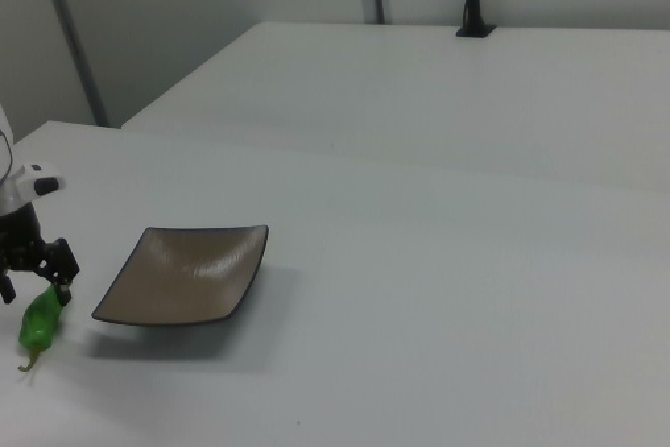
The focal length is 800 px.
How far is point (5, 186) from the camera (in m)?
1.045
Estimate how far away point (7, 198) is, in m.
1.052
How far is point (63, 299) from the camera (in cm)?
115.4
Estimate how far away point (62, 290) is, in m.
1.144
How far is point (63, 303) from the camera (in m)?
1.155
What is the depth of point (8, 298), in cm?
118.0
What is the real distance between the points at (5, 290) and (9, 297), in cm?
1.4
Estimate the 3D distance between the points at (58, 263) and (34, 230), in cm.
5.6
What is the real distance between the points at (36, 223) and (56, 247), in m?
0.044
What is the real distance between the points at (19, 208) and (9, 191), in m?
0.047
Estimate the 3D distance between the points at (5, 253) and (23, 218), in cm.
7.5
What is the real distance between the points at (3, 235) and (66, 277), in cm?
10.4
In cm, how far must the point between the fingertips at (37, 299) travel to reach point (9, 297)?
4.4
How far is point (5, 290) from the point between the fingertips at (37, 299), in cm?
4.8
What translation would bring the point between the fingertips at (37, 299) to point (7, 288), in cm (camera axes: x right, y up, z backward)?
-4.5, 1.7, 0.0
